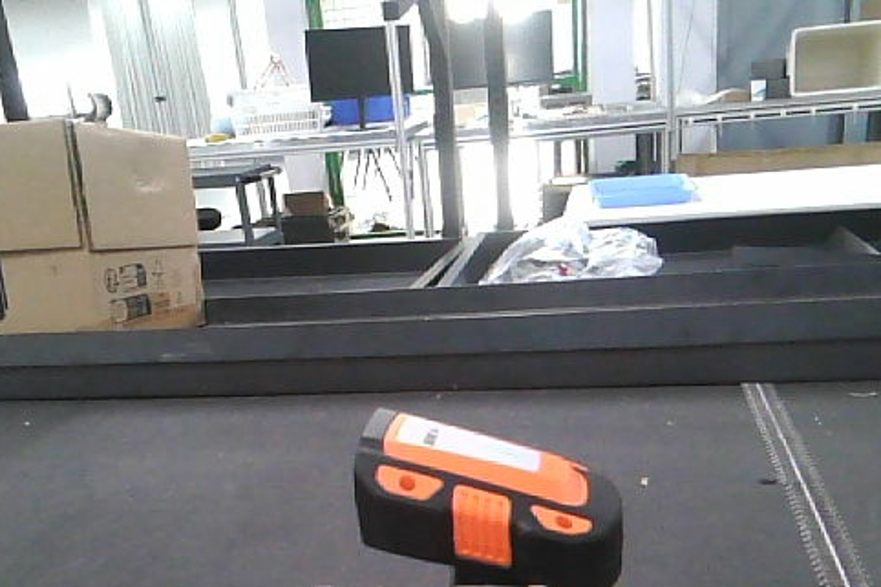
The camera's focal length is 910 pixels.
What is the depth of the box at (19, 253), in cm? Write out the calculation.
Real span ≈ 21.9 cm
Edge pixels: (14, 123), (23, 331)
Span in pixels = √((23 - 14)² + (331 - 123)²) = 208 px
Distance from the camera = focal length × real span / span in pixels = 910 × 21.9 / 208 = 95.8 cm
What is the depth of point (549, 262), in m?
1.553
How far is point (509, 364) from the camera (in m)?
0.889
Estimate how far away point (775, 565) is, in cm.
55.8
